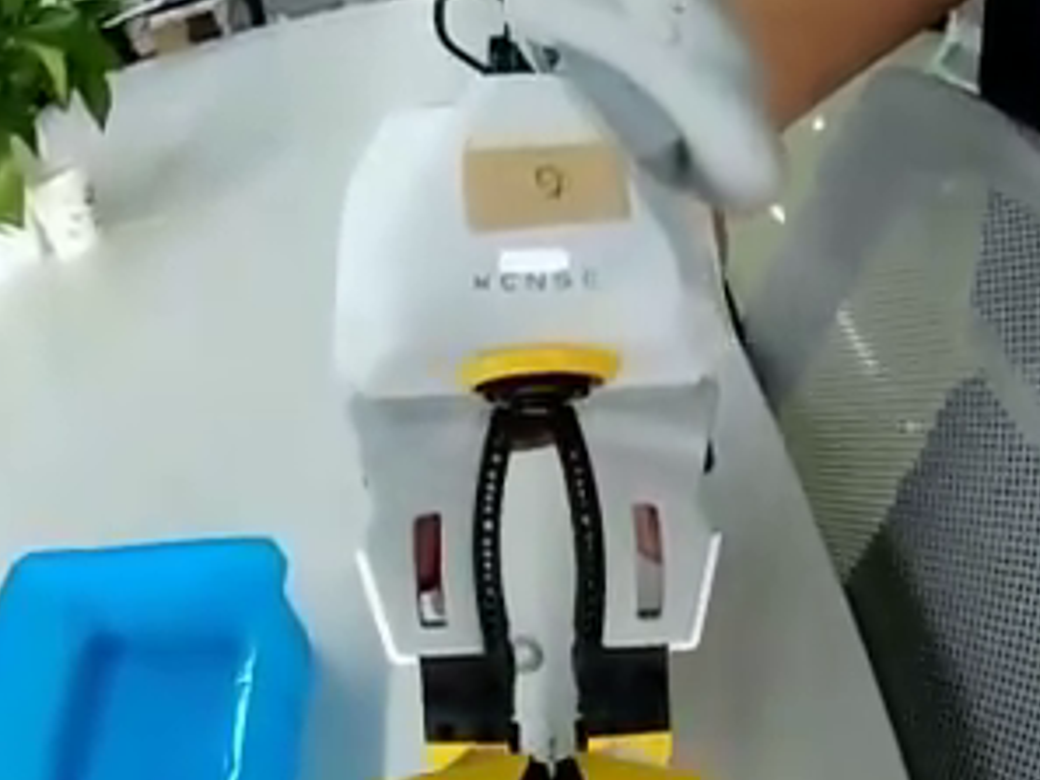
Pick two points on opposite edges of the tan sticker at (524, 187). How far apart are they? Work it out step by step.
Real size ≈ 2.4 cm
Endpoints: (463, 190), (624, 183)
Apparent size = √((624 − 463)² + (190 − 183)²) = 161 px
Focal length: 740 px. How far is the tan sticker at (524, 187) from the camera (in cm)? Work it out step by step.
Distance from the camera = focal length × real size / apparent size = 740 × 2.4 / 161 = 11.0 cm
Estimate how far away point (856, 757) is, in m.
0.207
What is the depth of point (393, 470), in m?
0.169
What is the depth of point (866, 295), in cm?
32.3
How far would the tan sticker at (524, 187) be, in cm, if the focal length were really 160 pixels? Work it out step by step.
Distance from the camera = focal length × real size / apparent size = 160 × 2.4 / 161 = 2.4 cm
